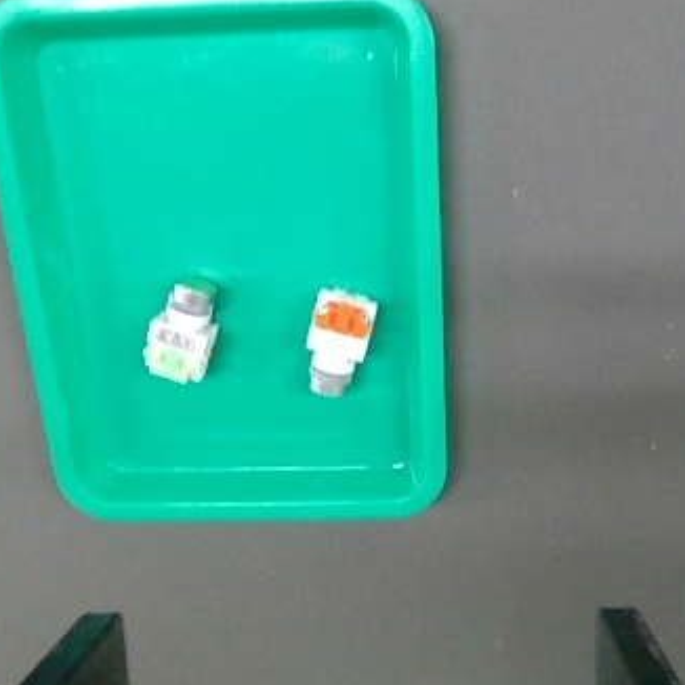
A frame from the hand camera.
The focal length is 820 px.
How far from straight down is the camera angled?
20°.
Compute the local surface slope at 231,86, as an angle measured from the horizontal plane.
0°.
